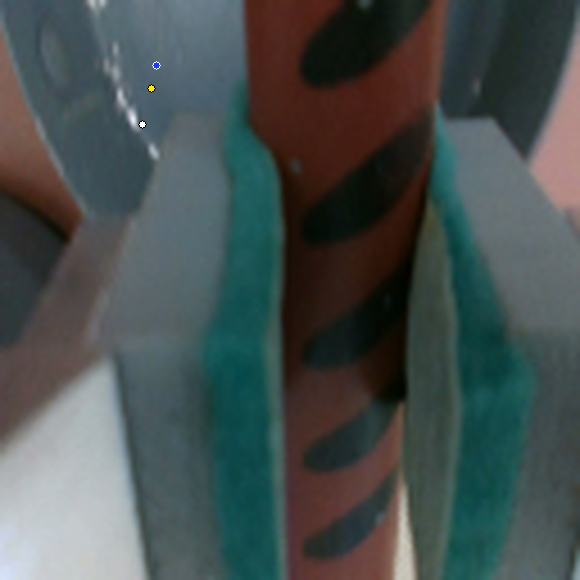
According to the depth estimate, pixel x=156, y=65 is 18 cm from the camera.
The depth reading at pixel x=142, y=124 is 18 cm.
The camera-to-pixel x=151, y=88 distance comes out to 18 cm.
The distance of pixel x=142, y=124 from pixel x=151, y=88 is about 1 cm.
